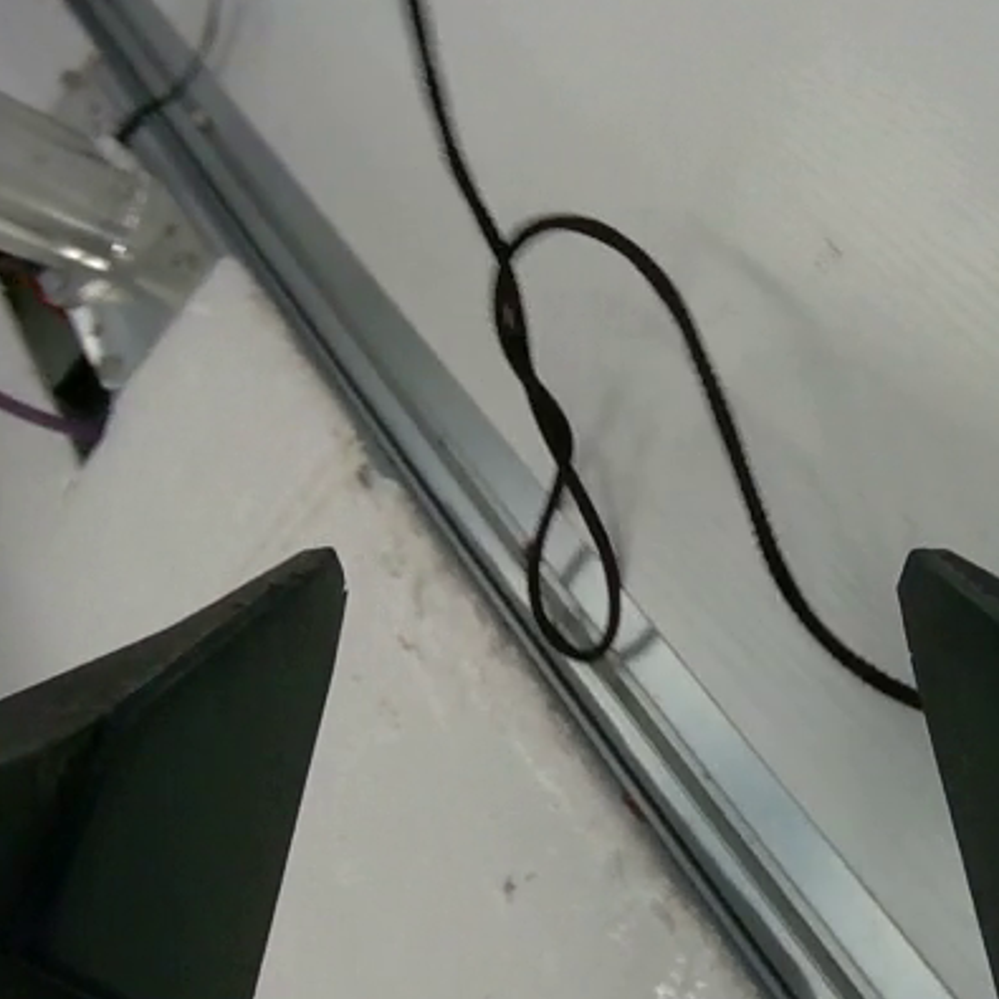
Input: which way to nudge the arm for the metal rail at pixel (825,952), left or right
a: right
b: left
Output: a: right
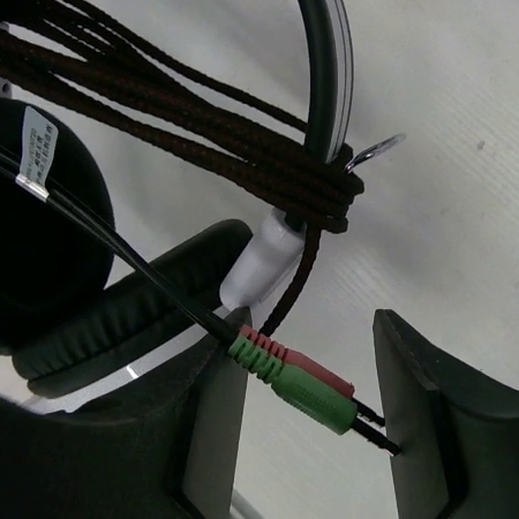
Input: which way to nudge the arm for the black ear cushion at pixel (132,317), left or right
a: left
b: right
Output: a: left
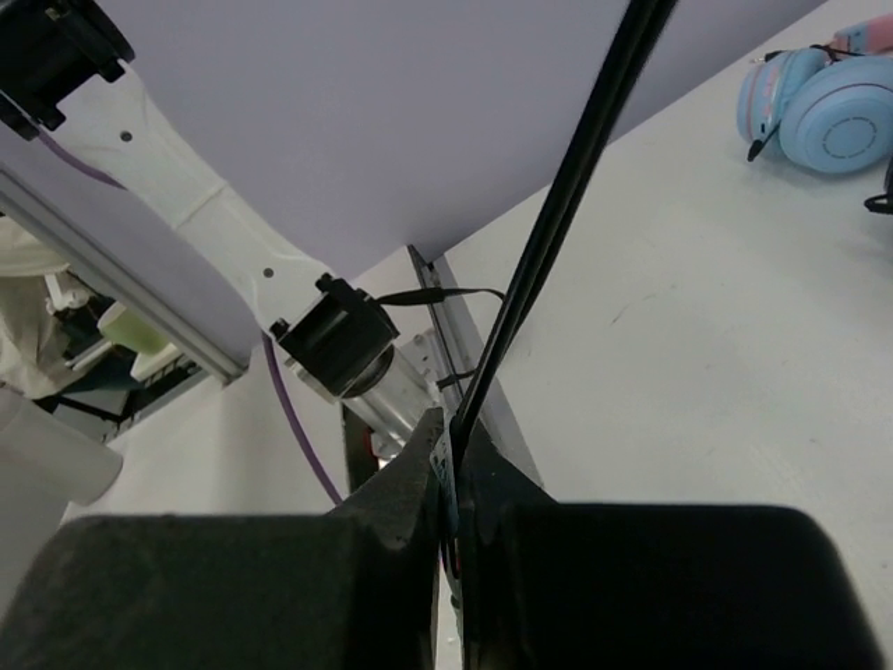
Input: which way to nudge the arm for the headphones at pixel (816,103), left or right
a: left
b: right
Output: b: right
